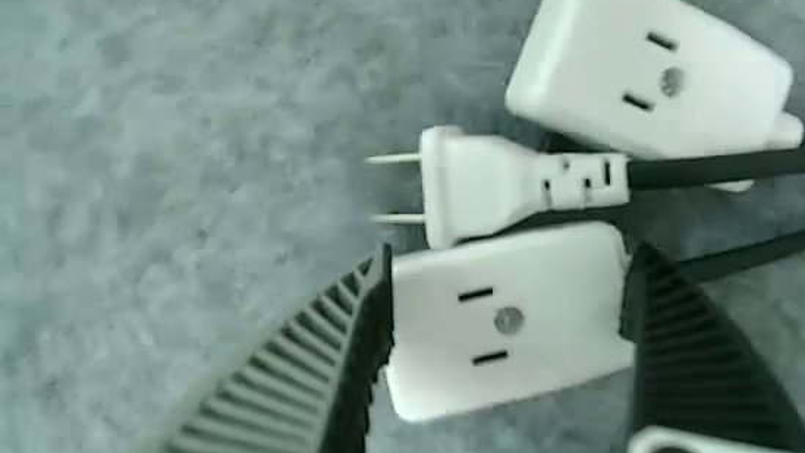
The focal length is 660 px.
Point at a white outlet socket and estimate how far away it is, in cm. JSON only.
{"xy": [499, 337], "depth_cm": 12.3}
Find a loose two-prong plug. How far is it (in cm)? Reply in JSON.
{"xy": [484, 185], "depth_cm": 12.6}
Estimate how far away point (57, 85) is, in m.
0.149
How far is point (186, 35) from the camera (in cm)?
14.9
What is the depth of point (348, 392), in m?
0.092
